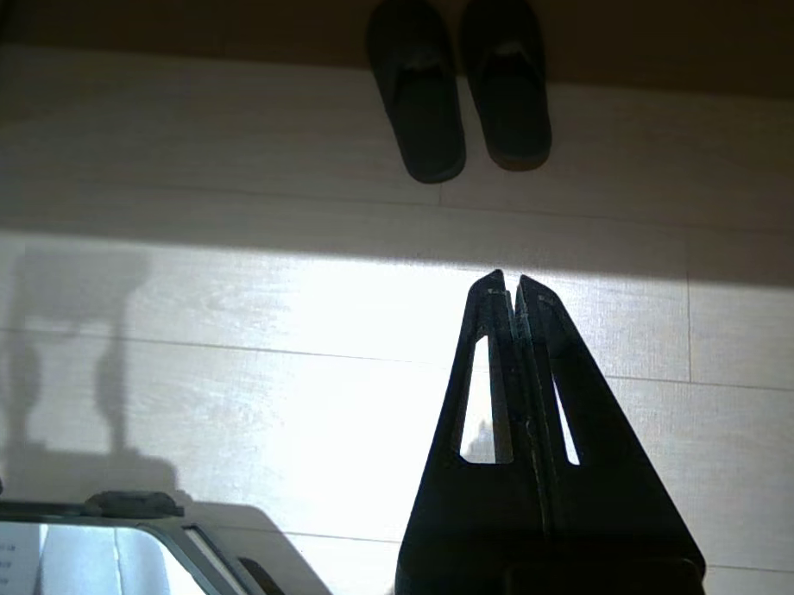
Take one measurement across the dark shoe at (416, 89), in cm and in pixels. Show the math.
Real span ≈ 9.6 cm
Edge pixels: (382, 98), (455, 80)
Span in pixels = √((455 - 382)² + (98 - 80)²) = 75 px
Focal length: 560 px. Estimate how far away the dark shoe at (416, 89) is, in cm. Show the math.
Distance = focal length · real span / span in pixels = 560 · 9.6 / 75 = 71.7 cm
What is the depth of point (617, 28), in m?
0.760
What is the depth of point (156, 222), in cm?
68.0
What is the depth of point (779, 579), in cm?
59.4
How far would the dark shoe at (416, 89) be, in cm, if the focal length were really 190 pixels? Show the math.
Distance = focal length · real span / span in pixels = 190 · 9.6 / 75 = 24.3 cm
